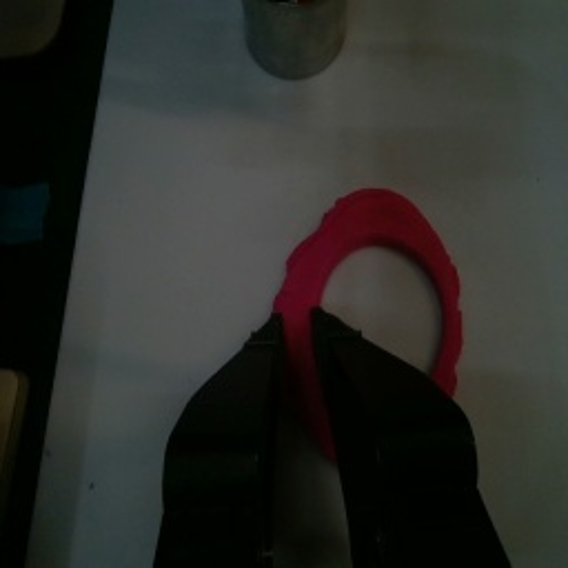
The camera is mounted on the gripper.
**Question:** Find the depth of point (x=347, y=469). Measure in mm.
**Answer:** Maybe 107 millimetres.

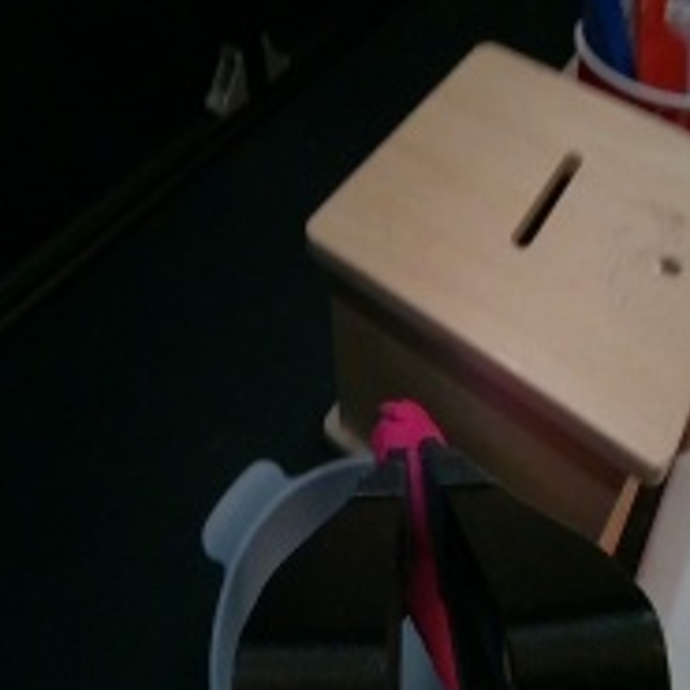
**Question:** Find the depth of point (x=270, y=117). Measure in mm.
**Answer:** Maybe 470 millimetres.

